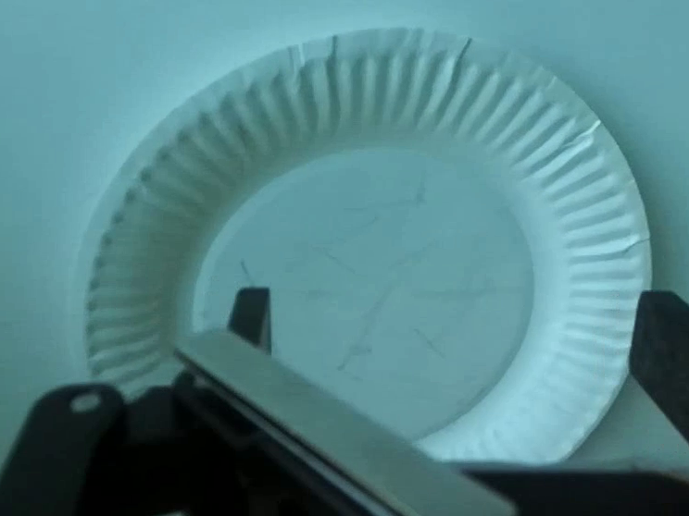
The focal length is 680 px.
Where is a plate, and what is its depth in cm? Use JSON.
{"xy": [386, 176], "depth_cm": 25.6}
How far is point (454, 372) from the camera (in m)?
0.295
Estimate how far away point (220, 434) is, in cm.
10.0
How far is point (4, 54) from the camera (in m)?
0.225
